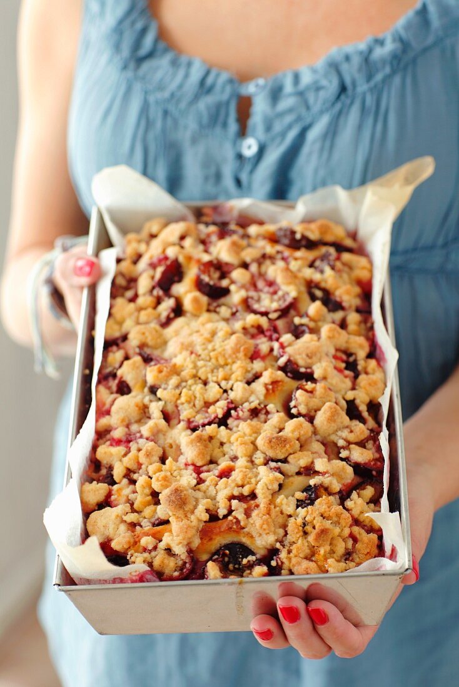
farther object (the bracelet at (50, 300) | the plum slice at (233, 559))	the bracelet
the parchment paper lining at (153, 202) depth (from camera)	78 cm
